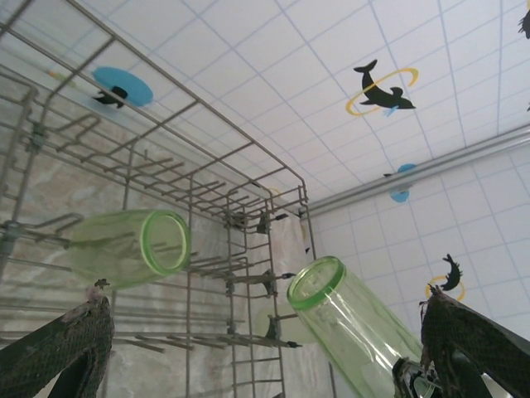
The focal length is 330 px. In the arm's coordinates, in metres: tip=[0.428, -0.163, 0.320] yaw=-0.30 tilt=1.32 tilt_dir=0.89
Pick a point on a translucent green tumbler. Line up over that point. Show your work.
Translucent green tumbler: at (363, 339)
Spot straight below the gripper: left of the image
Gap right in the image ~ 0.208 m
Gap up in the image ~ 0.039 m
Image right, in the arm's axes = (cos(yaw), sin(yaw)) = (cos(-0.30), sin(-0.30)) = (0.955, -0.296)
Image up, in the arm's axes = (-sin(yaw), cos(yaw)) = (0.296, 0.955)
Move = gap right * image right + gap up * image up = 0.208 * (0.955, -0.296) + 0.039 * (0.296, 0.955) = (0.210, -0.024) m
Goal = tip + move = (0.428, -0.163) + (0.210, -0.024) = (0.638, -0.187) m
Length of the move = sqrt(0.210**2 + (-0.024)**2) = 0.211 m
Lined up already (within 0.02 m)? 0.211 >= 0.02, so no
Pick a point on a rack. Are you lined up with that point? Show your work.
Rack: at (65, 145)
Spot straight below the gripper: left of the image
Gap right in the image ~ -0.006 m (as if seen from straight overhead; perspective puts the point's pixel right of the landing spot)
Gap up in the image ~ 0.220 m
Image right, in the arm's axes = (cos(yaw), sin(yaw)) = (cos(-0.30), sin(-0.30)) = (0.955, -0.296)
Image up, in the arm's axes = (-sin(yaw), cos(yaw)) = (0.296, 0.955)
Move = gap right * image right + gap up * image up = -0.006 * (0.955, -0.296) + 0.220 * (0.296, 0.955) = (0.059, 0.212) m
Goal = tip + move = (0.428, -0.163) + (0.059, 0.212) = (0.487, 0.049) m
Length of the move = sqrt(0.059**2 + 0.212**2) = 0.220 m
Lined up (within 0.02 m)? 0.220 >= 0.02, so no
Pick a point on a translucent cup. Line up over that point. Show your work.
Translucent cup: at (127, 248)
Spot straight below the gripper: left of the image
Gap right in the image ~ 0.058 m
Gap up in the image ~ 0.106 m
Image right, in the arm's axes = (cos(yaw), sin(yaw)) = (cos(-0.30), sin(-0.30)) = (0.955, -0.296)
Image up, in the arm's axes = (-sin(yaw), cos(yaw)) = (0.296, 0.955)
Move = gap right * image right + gap up * image up = 0.058 * (0.955, -0.296) + 0.106 * (0.296, 0.955) = (0.087, 0.084) m
Goal = tip + move = (0.428, -0.163) + (0.087, 0.084) = (0.515, -0.079) m
Length of the move = sqrt(0.087**2 + 0.084**2) = 0.121 m
Lined up already (within 0.02 m)? 0.121 >= 0.02, so no
